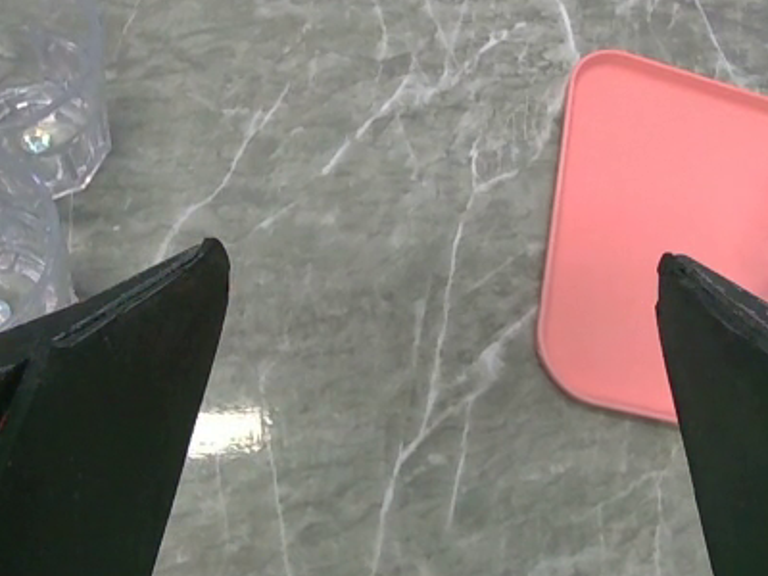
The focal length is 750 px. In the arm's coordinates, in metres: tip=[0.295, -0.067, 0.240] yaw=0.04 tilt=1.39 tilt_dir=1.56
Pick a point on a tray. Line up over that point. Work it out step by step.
Tray: at (699, 168)
Spot straight below the gripper: (326, 447)
Offset right in the image ≈ 0.210 m
Offset up in the image ≈ 0.174 m
Image right, in the arm's axes = (cos(yaw), sin(yaw)) = (cos(0.04), sin(0.04)) = (0.999, 0.040)
Image up, in the arm's axes = (-sin(yaw), cos(yaw)) = (-0.040, 0.999)
Move = offset right * image right + offset up * image up = 0.210 * (0.999, 0.040) + 0.174 * (-0.040, 0.999) = (0.203, 0.182) m
Goal = tip + move = (0.295, -0.067) + (0.203, 0.182) = (0.498, 0.115) m
Length of the move = sqrt(0.203^2 + 0.182^2) = 0.273 m
Already lined up (within 0.02 m)? 0.273 >= 0.02, so no
